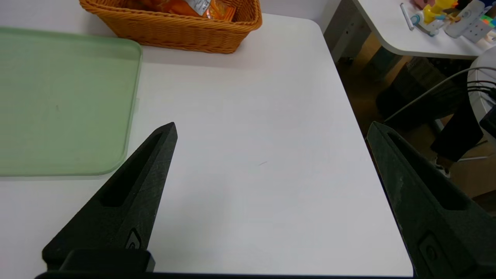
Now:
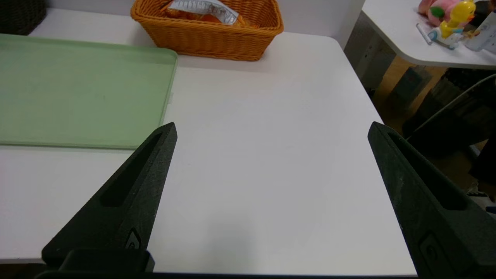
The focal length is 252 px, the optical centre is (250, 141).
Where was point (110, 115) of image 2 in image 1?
[67, 131]
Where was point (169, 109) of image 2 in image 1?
[135, 119]
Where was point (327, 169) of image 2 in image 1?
[302, 185]
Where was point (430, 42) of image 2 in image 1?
[412, 27]
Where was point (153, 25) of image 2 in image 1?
[110, 17]
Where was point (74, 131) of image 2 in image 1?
[26, 153]
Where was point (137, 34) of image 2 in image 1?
[91, 20]
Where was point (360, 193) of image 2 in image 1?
[333, 210]
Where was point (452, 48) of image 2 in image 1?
[432, 35]
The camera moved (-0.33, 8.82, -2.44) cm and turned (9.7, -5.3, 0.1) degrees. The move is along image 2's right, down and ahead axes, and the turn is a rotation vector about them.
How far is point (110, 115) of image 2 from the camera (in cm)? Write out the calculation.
In image 1: (67, 131)
Lens distortion: small
Corrected for the turn = (67, 131) rotated by (-9.7, 5.3, -0.1) degrees = (99, 173)
Disparity in y = 173 - 115 = 58 px
Pixels from centre = 173 - 141 = 32 px
Depth = (focal length · move down - pixels from centre · move ahead) / disparity = (252 · 8.82 - 32 · (-2.44)) / 58 = (2222.64 - (-78.08)) / 58 = 2300.72 / 58 = 39.7 cm
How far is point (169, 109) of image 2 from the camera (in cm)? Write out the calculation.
In image 1: (135, 119)
Lens distortion: small
Corrected for the turn = (135, 119) rotated by (-9.7, 5.3, -0.1) degrees = (162, 162)
Disparity in y = 162 - 109 = 53 px
Pixels from centre = 162 - 141 = 21 px
Depth = (focal length · move down - pixels from centre · move ahead) / disparity = (252 · 8.82 - 21 · (-2.44)) / 53 = (2222.64 - (-51.24)) / 53 = 2273.88 / 53 = 42.9 cm
